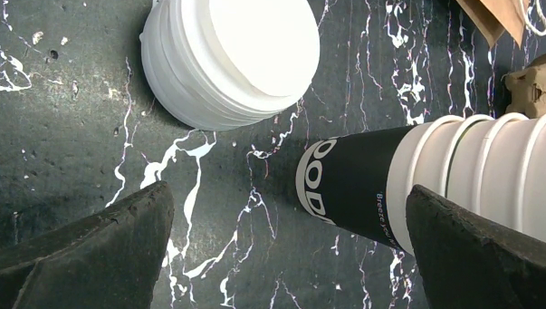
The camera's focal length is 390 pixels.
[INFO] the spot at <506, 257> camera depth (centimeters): 7.7
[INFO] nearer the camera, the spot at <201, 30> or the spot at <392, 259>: spot at <201, 30>
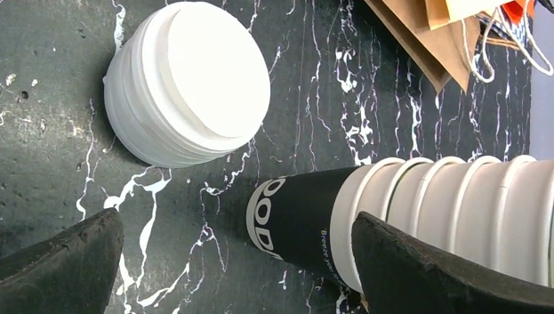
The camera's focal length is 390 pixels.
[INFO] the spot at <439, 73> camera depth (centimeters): 45.9
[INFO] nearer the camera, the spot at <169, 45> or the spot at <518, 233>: spot at <518, 233>
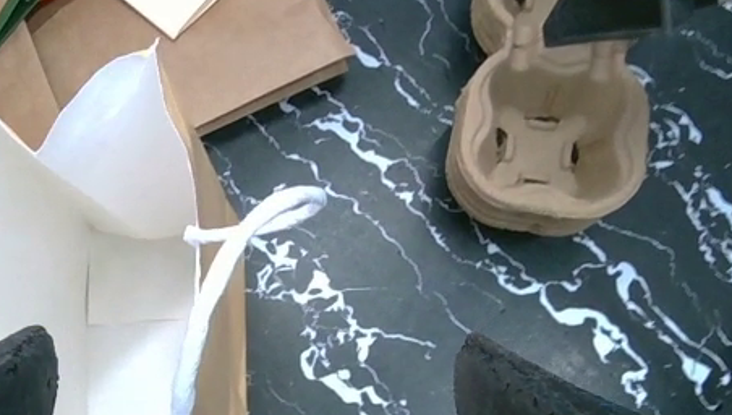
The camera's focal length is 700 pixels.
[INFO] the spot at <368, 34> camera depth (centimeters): 53.7
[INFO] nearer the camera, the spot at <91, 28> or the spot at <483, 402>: spot at <483, 402>
